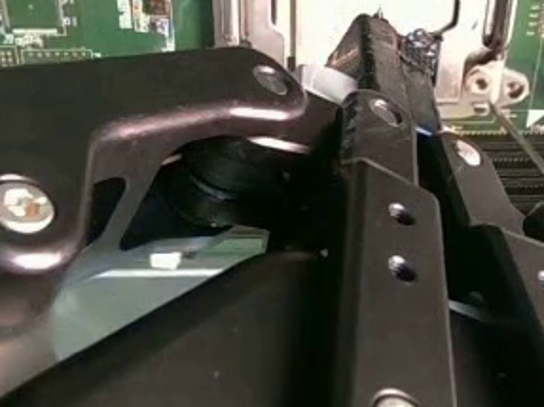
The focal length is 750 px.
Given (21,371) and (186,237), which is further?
(186,237)

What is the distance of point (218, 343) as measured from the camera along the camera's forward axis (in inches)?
2.99

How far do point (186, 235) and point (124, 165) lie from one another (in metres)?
0.022

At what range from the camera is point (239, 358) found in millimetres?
75

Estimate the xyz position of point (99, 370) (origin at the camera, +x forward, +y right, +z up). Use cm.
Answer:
(6.9, -1.5, -1.4)

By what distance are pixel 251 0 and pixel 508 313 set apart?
132 millimetres

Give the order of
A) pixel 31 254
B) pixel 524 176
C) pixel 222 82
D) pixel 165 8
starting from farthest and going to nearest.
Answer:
pixel 524 176 → pixel 165 8 → pixel 222 82 → pixel 31 254

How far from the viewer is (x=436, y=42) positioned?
20.5 cm

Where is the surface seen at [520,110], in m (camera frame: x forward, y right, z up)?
(0.225, 0.077, 0.028)

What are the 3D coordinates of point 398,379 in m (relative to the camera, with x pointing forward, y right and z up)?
(0.070, 0.012, -0.016)

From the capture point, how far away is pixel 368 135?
113 millimetres

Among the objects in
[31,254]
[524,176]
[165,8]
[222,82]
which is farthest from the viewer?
[524,176]

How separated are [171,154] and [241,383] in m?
0.044

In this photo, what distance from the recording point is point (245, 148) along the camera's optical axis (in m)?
0.109

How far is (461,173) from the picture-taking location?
0.380ft

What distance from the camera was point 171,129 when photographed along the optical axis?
0.319ft

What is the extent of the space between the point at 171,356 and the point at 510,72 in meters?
0.174

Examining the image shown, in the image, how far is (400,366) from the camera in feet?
0.234

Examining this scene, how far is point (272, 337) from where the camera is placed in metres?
0.079

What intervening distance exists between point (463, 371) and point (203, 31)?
150 millimetres

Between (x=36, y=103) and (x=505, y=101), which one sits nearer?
(x=36, y=103)
